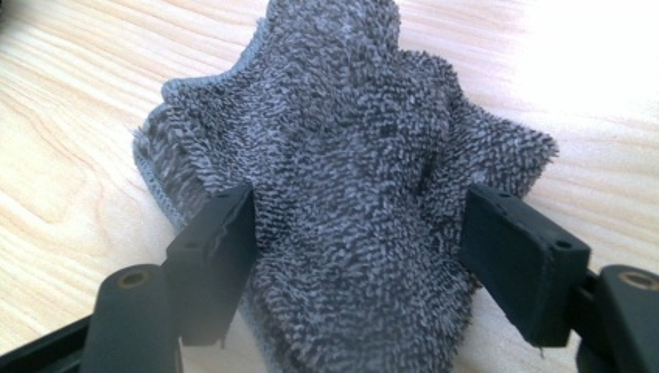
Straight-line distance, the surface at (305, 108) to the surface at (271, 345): 2 in.
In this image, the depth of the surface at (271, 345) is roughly 3 in.
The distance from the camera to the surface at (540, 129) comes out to 5 in.
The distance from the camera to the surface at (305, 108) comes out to 4 in.
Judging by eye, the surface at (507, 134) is 3 in from the camera.
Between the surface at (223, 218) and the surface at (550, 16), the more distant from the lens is the surface at (550, 16).
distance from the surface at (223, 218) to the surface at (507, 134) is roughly 3 in
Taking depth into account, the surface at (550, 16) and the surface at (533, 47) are 1 in apart.
